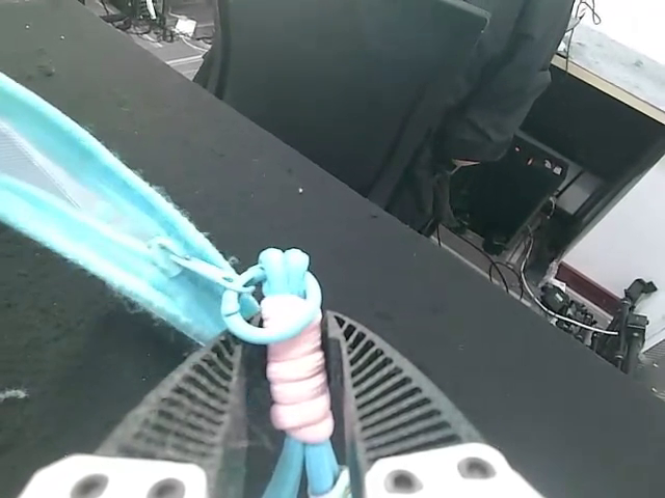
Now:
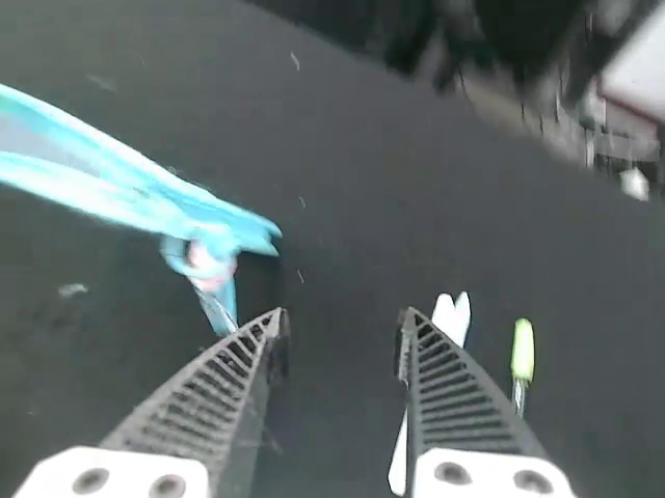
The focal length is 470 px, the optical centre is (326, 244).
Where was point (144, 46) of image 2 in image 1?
[150, 138]
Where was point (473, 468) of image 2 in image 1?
on the gripper
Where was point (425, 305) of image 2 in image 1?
hidden
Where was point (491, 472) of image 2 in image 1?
on the gripper
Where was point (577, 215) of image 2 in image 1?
[563, 381]
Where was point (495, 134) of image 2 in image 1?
[483, 284]
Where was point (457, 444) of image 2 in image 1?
on the gripper
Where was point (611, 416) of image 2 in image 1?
out of view
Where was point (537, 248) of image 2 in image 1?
[525, 412]
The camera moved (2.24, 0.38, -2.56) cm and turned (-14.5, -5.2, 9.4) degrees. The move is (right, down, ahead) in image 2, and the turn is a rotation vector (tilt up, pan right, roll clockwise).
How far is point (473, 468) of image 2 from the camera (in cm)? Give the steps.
Match in image 1: it moves with the camera, so can't triangulate
Estimated depth: about 7.7 cm
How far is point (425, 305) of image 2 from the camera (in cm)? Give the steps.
Match in image 1: hidden, so can't triangulate
Estimated depth: about 35.9 cm
